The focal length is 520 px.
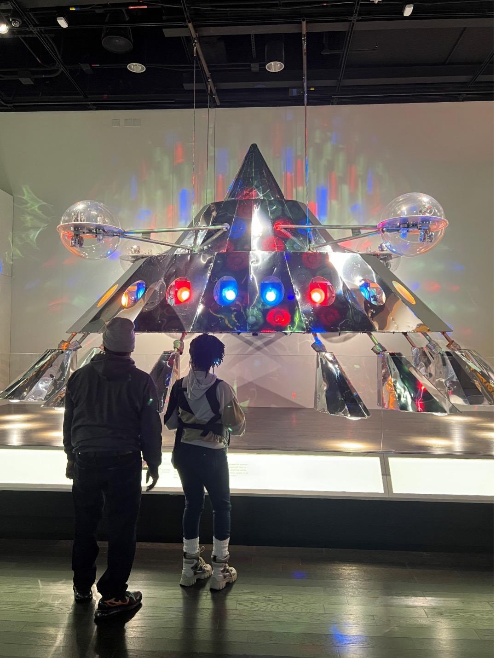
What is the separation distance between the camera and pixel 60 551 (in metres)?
3.21

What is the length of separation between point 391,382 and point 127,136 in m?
6.96

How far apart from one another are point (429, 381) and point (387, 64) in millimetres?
6062

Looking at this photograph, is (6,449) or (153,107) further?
(153,107)

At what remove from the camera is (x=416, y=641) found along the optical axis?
2.31 m

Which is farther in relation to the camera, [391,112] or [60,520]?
[391,112]

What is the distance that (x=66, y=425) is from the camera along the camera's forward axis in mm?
2664

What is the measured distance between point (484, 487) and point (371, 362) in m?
1.39

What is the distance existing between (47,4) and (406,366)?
553 centimetres

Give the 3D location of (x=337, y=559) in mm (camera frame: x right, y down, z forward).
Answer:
(539, 1383, 3107)

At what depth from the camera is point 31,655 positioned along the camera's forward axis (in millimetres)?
2184

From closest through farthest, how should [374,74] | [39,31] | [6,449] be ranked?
[6,449], [39,31], [374,74]

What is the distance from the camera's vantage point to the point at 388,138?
26.5ft

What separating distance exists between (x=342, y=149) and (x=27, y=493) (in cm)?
681

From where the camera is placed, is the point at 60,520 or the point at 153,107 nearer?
the point at 60,520

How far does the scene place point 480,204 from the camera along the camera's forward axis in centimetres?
799

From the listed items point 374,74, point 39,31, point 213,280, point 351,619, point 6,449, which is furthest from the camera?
point 374,74

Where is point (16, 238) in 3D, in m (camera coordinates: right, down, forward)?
(-3.80, -1.48, 8.51)

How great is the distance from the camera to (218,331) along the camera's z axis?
2.80m

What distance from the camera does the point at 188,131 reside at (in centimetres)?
822

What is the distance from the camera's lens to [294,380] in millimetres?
8023

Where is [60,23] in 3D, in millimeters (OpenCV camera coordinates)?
(-2103, -3416, 5801)

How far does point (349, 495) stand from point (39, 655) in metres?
1.88
